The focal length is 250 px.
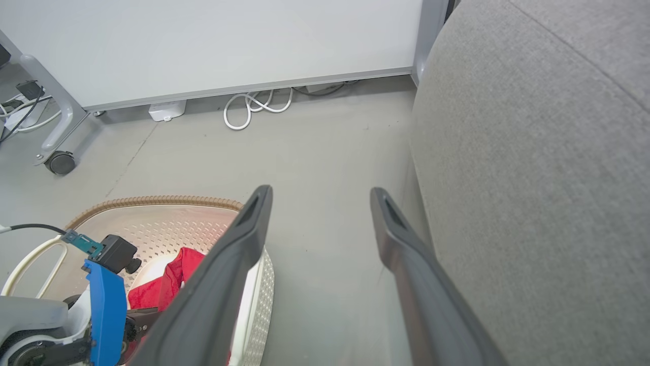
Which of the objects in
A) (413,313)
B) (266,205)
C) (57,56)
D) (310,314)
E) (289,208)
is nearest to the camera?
(413,313)

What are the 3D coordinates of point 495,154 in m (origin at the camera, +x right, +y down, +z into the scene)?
(0.120, -0.019, 0.169)

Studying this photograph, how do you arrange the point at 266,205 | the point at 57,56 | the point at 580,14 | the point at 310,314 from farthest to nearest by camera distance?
the point at 57,56, the point at 310,314, the point at 580,14, the point at 266,205

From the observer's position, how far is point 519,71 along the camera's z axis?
160 mm

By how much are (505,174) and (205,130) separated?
2.243 ft

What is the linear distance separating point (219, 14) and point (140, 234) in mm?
454

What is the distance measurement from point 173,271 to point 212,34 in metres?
0.49

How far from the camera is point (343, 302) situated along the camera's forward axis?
1.231 ft

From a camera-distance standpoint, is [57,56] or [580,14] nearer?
[580,14]

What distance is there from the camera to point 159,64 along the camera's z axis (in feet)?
1.92

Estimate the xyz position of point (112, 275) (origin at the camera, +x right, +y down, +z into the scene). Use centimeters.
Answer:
(-20.2, 9.1, 23.0)

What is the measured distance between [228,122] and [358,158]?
37.8 centimetres

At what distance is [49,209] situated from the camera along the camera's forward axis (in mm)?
558

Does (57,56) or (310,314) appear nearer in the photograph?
(310,314)

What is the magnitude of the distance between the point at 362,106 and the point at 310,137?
0.17m

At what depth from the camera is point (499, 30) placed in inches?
7.36

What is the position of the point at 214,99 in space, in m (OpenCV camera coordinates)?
(-0.335, -0.253, 0.760)

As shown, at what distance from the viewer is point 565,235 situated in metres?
0.12

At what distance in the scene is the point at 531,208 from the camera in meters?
0.14

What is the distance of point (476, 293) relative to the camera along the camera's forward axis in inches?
7.32

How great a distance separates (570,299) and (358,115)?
57.5 centimetres

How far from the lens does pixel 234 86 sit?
63.9 cm

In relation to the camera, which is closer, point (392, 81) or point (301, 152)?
point (301, 152)
